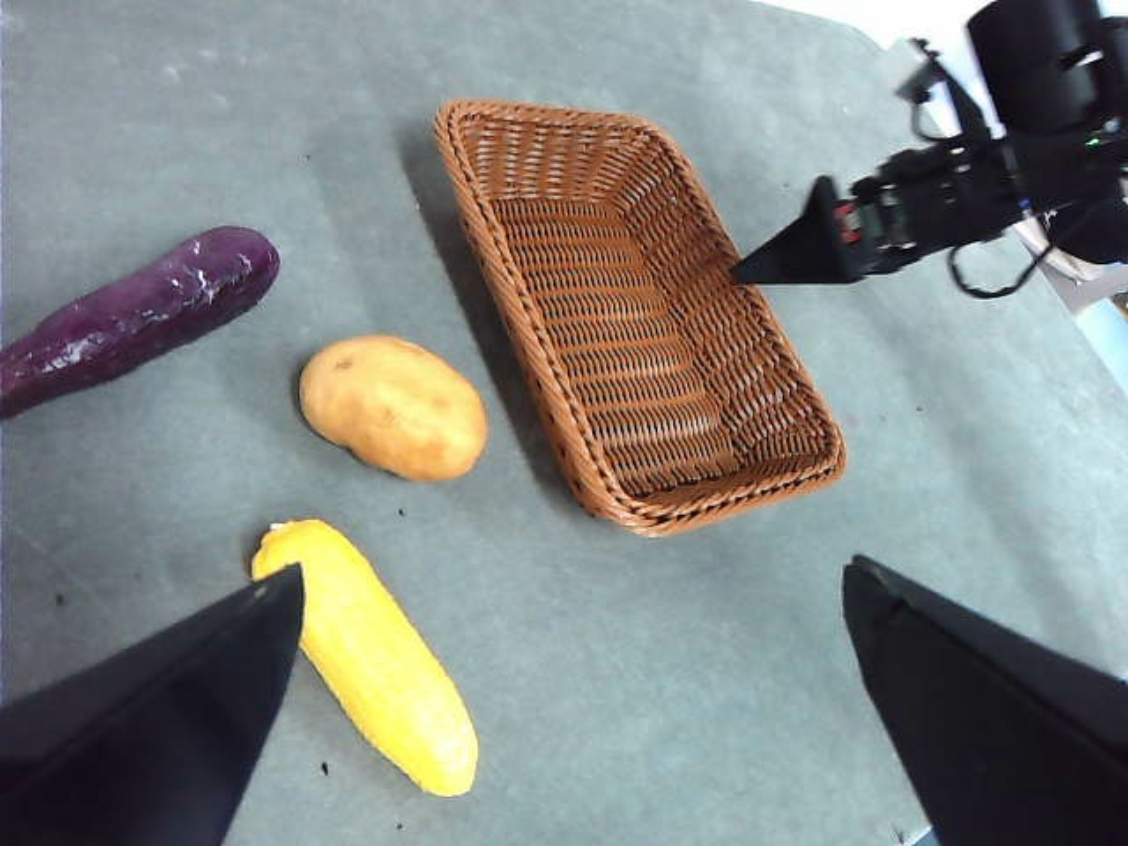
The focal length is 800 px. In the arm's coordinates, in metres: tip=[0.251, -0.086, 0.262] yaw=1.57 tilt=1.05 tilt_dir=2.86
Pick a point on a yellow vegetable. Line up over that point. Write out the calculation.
Yellow vegetable: at (393, 688)
Where the gripper would land: (301, 836)
Gap right in the picture ≈ 0.019 m
Gap up in the picture ≈ 0.049 m
Picture right, in the arm's axes = (cos(yaw), sin(yaw)) = (cos(1.57), sin(1.57)) = (0.001, 1.000)
Picture up, in the arm's axes = (-sin(yaw), cos(yaw)) = (-1.000, 0.001)
Move = gap right × picture right + gap up × picture up = 0.019 × (0.001, 1.000) + 0.049 × (-1.000, 0.001) = (-0.049, 0.019) m
Target = tip + move = (0.251, -0.086) + (-0.049, 0.019) = (0.202, -0.067) m
Distance to move = √((-0.049)² + 0.019²) = 0.053 m
Already lined up (within 0.02 m)? 0.053 ≥ 0.02, so no
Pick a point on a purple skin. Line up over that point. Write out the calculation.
Purple skin: at (221, 272)
Where the gripper would land: (301, 836)
Gap right in the picture ≈ -0.091 m
Gap up in the picture ≈ 0.231 m
Picture right, in the arm's axes = (cos(yaw), sin(yaw)) = (cos(1.57), sin(1.57)) = (0.001, 1.000)
Picture up, in the arm's axes = (-sin(yaw), cos(yaw)) = (-1.000, 0.001)
Move = gap right × picture right + gap up × picture up = -0.091 × (0.001, 1.000) + 0.231 × (-1.000, 0.001) = (-0.231, -0.091) m
Target = tip + move = (0.251, -0.086) + (-0.231, -0.091) = (0.020, -0.177) m
Distance to move = √((-0.231)² + (-0.091)²) = 0.248 m
Already lined up (within 0.02 m)? 0.248 ≥ 0.02, so no
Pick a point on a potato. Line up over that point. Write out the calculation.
Potato: at (381, 397)
Where the gripper would land: (301, 836)
Gap right in the picture ≈ -0.008 m (as if seen from straight overhead; perspective puts the point's pixel right of the landing spot)
Gap up in the picture ≈ 0.176 m
Picture right, in the arm's axes = (cos(yaw), sin(yaw)) = (cos(1.57), sin(1.57)) = (0.001, 1.000)
Picture up, in the arm's axes = (-sin(yaw), cos(yaw)) = (-1.000, 0.001)
Move = gap right × picture right + gap up × picture up = -0.008 × (0.001, 1.000) + 0.176 × (-1.000, 0.001) = (-0.176, -0.008) m
Target = tip + move = (0.251, -0.086) + (-0.176, -0.008) = (0.075, -0.094) m
Distance to move = √((-0.176)² + (-0.008)²) = 0.176 m
Already lined up (within 0.02 m)? 0.176 ≥ 0.02, so no
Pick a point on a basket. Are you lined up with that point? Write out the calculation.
Basket: at (688, 418)
Where the gripper would land: (301, 836)
Gap right in the picture ≈ 0.198 m
Gap up in the picture ≈ 0.260 m
Picture right, in the arm's axes = (cos(yaw), sin(yaw)) = (cos(1.57), sin(1.57)) = (0.001, 1.000)
Picture up, in the arm's axes = (-sin(yaw), cos(yaw)) = (-1.000, 0.001)
Move = gap right × picture right + gap up × picture up = 0.198 × (0.001, 1.000) + 0.260 × (-1.000, 0.001) = (-0.260, 0.198) m
Target = tip + move = (0.251, -0.086) + (-0.260, 0.198) = (-0.009, 0.112) m
Distance to move = √((-0.260)² + 0.198²) = 0.327 m
Lined up (within 0.02 m)? 0.327 ≥ 0.02, so no
